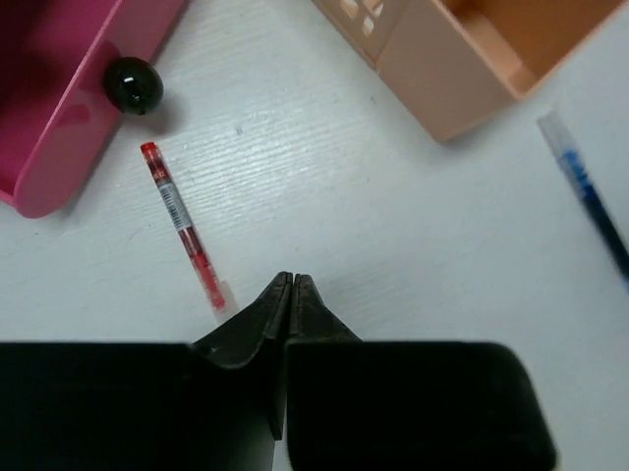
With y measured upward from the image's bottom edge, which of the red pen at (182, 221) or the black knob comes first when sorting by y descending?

the black knob

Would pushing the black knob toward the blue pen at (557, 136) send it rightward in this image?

yes

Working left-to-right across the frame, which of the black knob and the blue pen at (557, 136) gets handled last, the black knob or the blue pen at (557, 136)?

the blue pen

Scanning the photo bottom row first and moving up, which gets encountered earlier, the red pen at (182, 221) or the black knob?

the red pen

